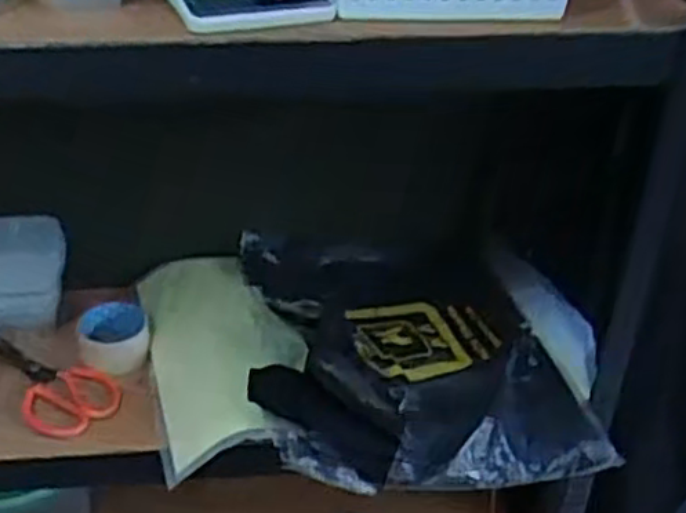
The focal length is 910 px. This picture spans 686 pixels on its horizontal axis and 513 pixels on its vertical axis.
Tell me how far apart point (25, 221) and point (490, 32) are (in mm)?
581

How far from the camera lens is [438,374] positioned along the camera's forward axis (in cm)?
104.3

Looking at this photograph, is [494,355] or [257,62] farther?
[494,355]

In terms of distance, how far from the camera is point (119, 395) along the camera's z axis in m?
0.990

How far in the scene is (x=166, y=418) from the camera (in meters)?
0.980

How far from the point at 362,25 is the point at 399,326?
450mm

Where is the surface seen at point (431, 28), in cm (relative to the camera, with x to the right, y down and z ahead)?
(7.5, -19.4, 77.7)

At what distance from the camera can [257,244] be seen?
116.4cm

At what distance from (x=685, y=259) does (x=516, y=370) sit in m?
0.240

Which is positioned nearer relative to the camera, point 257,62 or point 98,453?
point 257,62

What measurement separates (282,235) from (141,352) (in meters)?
0.234

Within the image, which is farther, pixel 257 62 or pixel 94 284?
pixel 94 284

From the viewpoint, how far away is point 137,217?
1038 mm

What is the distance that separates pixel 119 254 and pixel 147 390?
0.214 metres

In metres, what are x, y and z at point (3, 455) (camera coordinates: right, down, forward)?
(-0.357, 0.210, 0.942)

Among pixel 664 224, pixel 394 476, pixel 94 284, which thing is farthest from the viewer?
pixel 94 284

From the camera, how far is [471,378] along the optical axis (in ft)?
3.405

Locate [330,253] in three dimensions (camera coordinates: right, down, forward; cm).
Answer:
(-1.7, -0.5, 120.0)

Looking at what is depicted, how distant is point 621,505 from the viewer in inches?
48.15

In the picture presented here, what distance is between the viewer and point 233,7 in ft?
2.435

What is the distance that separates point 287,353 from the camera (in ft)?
3.487

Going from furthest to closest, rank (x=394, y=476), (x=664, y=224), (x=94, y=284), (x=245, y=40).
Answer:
(x=94, y=284), (x=664, y=224), (x=394, y=476), (x=245, y=40)

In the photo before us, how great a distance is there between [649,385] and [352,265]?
398 mm
